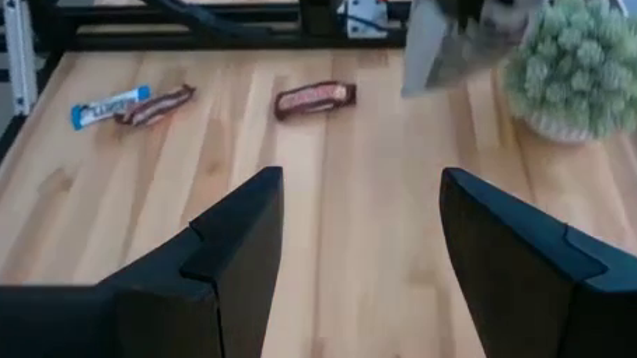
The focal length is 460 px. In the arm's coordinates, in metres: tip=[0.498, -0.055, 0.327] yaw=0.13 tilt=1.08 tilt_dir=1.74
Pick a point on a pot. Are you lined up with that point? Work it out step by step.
Pot: pixel (584, 63)
Spot straight below the gripper: below the image
Offset right in the image ≈ 0.197 m
Offset up in the image ≈ 0.235 m
Image right, in the arm's axes = (cos(yaw), sin(yaw)) = (cos(0.13), sin(0.13)) = (0.992, 0.130)
Image up, in the arm's axes = (-sin(yaw), cos(yaw)) = (-0.130, 0.992)
Move = offset right * image right + offset up * image up = 0.197 * (0.992, 0.130) + 0.235 * (-0.130, 0.992) = (0.165, 0.259) m
New position = tip + move = (0.498, -0.055) + (0.165, 0.259) = (0.663, 0.204) m
Length of the move = sqrt(0.165^2 + 0.259^2) = 0.307 m
Lined up (within 0.02 m)? 0.307 >= 0.02, so no
